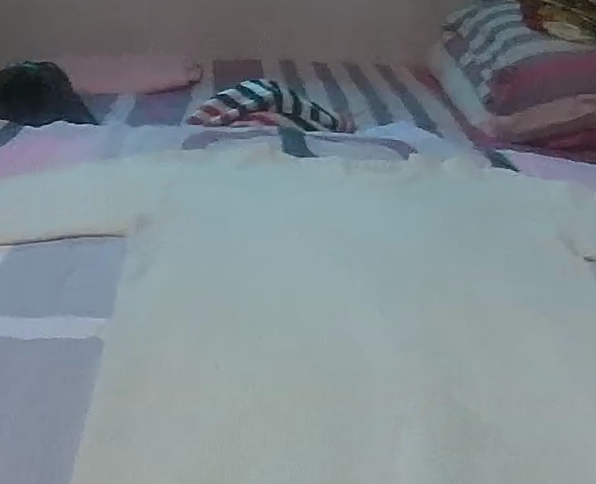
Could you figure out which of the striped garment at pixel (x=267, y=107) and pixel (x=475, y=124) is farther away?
pixel (x=475, y=124)
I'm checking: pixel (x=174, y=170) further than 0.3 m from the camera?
yes
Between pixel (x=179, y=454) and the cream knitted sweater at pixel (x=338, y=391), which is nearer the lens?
pixel (x=179, y=454)
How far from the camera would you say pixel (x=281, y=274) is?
0.479 m
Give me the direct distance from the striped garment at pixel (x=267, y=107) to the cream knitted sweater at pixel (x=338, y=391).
0.879 m
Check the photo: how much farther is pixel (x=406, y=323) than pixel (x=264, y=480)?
0.128 m
